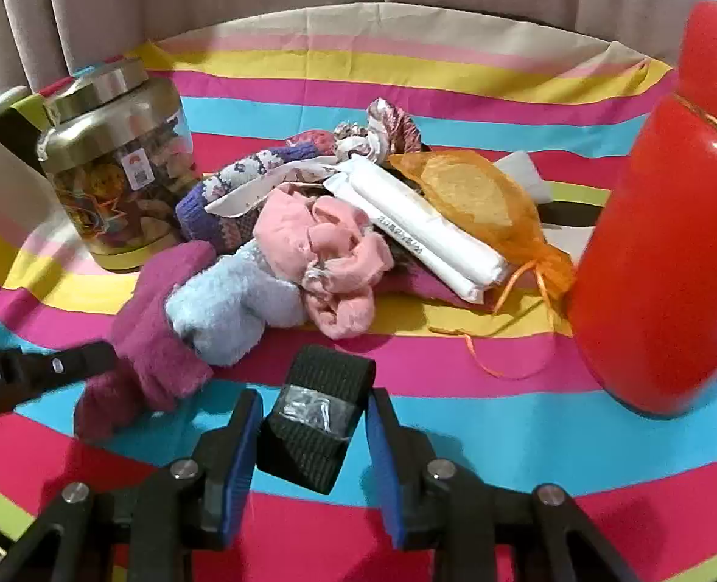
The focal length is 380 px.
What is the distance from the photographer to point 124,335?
0.182 m

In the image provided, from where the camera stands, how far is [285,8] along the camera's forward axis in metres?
0.407

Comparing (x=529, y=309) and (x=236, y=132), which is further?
(x=236, y=132)

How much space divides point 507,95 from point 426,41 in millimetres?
131

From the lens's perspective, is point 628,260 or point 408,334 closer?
point 628,260

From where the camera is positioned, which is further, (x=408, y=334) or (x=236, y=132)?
(x=236, y=132)

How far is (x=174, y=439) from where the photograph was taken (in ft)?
0.599

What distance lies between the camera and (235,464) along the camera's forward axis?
78 millimetres

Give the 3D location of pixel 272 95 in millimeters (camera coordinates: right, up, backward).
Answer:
(-110, 267, -450)

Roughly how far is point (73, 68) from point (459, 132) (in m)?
0.540

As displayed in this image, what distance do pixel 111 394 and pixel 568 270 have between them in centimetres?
27.9

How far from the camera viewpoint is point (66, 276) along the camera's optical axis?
0.940ft

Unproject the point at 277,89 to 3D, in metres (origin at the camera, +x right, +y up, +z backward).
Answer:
(-0.102, 0.276, -0.450)

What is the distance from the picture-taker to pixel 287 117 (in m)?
0.445

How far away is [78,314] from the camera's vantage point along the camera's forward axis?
25.5 centimetres

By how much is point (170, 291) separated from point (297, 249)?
7.4 centimetres

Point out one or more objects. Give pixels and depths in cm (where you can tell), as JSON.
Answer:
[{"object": "floral scrunchie", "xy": [382, 134], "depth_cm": 28.0}, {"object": "red container", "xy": [686, 213]}, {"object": "pale blue sock", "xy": [227, 304], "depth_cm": 17.1}, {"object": "pink cloth", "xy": [339, 249], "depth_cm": 20.9}, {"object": "lidded clear jar", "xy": [114, 164]}, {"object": "purple patterned knit", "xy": [193, 215], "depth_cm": 25.5}]

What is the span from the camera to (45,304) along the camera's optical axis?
259 millimetres
